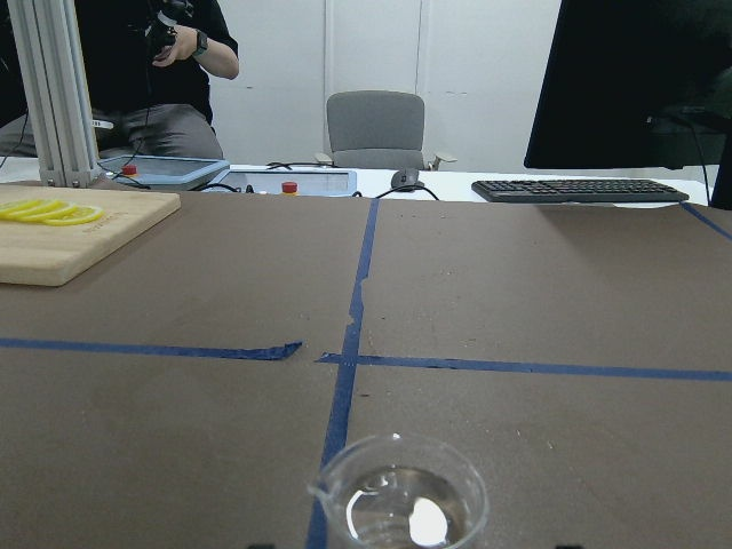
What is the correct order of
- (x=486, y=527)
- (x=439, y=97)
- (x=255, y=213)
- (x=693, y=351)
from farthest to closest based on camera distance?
(x=439, y=97) → (x=255, y=213) → (x=693, y=351) → (x=486, y=527)

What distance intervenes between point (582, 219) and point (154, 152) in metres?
1.280

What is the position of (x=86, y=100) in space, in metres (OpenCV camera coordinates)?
(-0.355, -0.218, 0.666)

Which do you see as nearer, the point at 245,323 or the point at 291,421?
the point at 291,421

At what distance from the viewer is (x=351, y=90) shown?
247.0cm

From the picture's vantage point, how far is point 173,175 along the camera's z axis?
1110 millimetres

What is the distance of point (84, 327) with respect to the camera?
1.202 ft

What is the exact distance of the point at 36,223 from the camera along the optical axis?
1.684ft

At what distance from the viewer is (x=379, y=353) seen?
346 mm

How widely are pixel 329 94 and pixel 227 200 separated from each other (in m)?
1.955

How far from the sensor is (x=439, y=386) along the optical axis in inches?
12.35

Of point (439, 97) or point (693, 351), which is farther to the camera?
point (439, 97)

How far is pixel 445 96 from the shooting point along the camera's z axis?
97.57 inches

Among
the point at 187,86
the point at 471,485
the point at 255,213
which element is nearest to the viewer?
the point at 471,485

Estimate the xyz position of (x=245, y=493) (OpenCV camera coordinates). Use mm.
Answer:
(-54, 97, 233)

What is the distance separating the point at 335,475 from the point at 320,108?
2430 mm

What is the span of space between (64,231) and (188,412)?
304mm

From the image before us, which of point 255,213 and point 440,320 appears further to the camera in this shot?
point 255,213

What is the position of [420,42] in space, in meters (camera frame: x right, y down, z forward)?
(0.240, -1.040, 2.391)

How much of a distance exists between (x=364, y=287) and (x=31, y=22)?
0.523 meters

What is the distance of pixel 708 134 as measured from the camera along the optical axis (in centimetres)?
79.7

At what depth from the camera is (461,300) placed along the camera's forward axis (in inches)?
16.74

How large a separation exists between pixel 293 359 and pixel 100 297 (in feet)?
0.587
